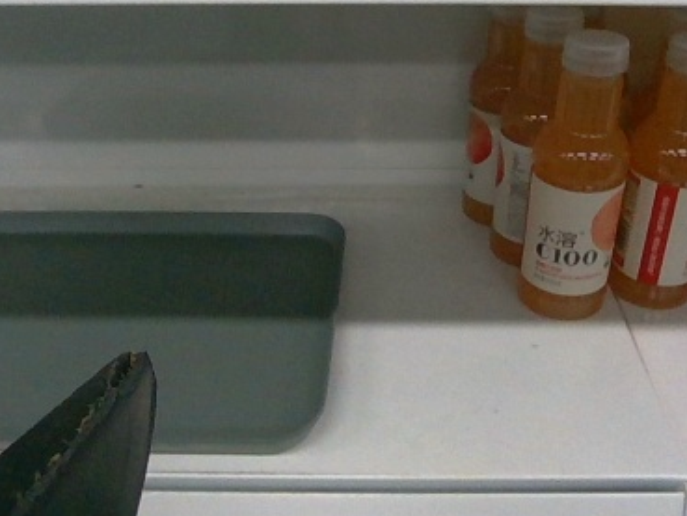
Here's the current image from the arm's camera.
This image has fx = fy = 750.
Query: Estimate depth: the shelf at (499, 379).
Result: Depth: 18.8 inches.
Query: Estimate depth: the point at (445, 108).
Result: Depth: 25.2 inches.
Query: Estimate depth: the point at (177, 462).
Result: Depth: 16.8 inches.
